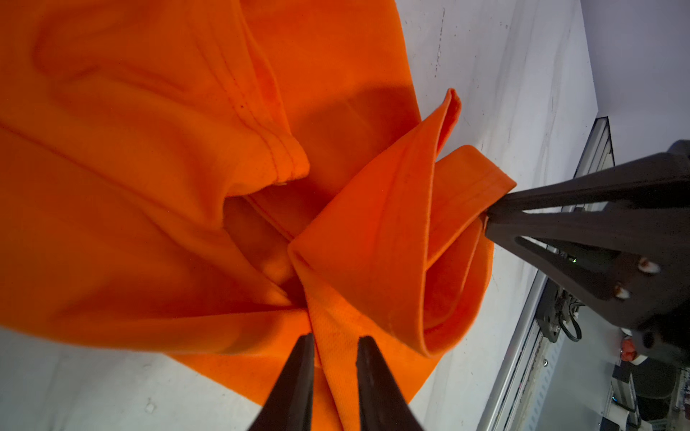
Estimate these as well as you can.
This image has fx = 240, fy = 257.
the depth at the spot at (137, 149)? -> 82 mm
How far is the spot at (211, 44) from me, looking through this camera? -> 87 mm
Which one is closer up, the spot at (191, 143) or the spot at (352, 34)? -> the spot at (191, 143)
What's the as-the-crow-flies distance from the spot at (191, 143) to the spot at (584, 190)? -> 186 mm
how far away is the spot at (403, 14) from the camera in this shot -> 173 mm
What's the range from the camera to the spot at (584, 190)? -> 127 mm
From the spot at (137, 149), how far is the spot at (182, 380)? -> 98 mm
